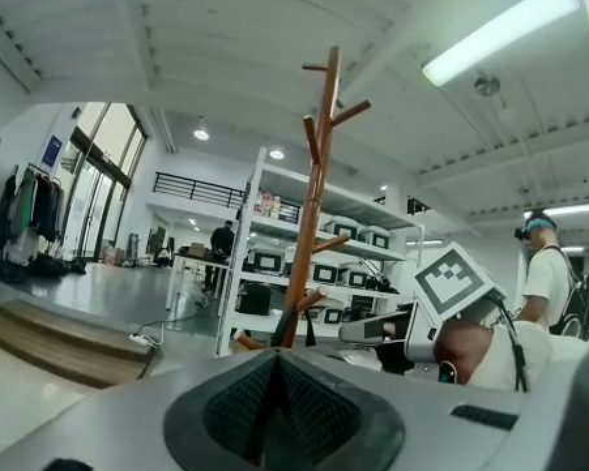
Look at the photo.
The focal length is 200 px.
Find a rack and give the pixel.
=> (312,213)
